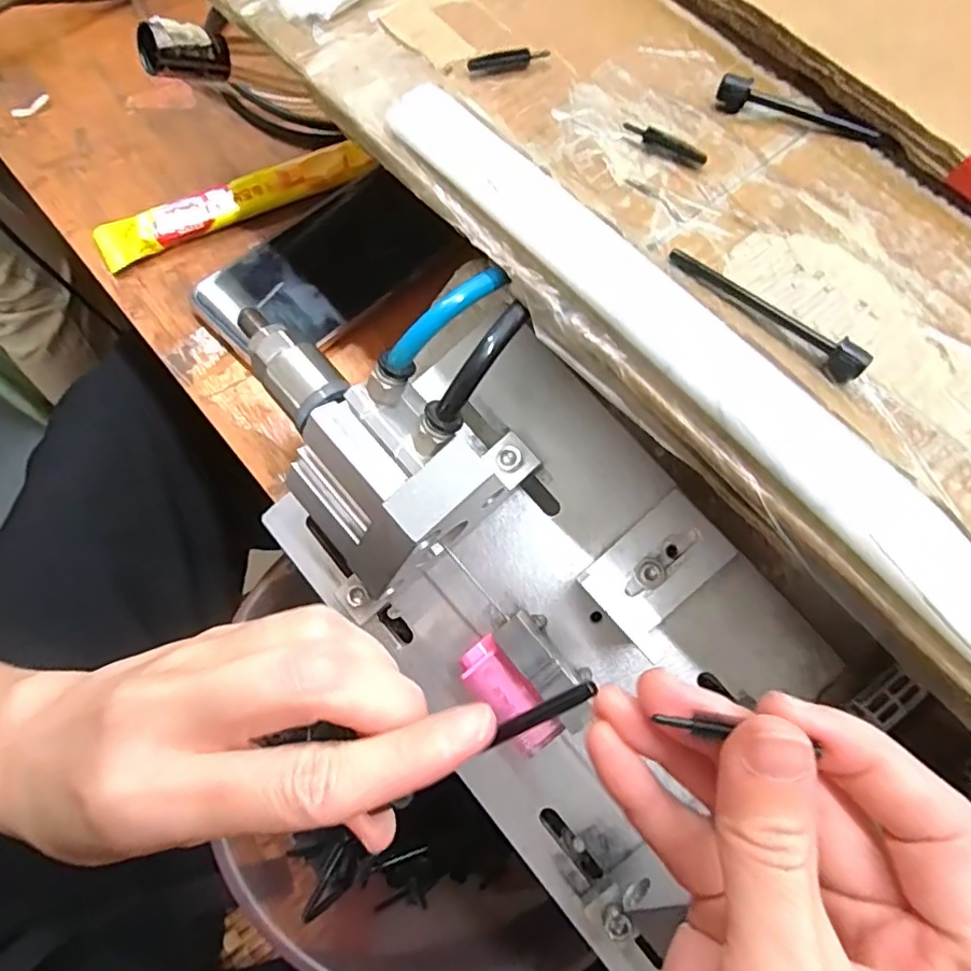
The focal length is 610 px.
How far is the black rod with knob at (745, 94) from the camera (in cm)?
24.3
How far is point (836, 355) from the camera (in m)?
0.205
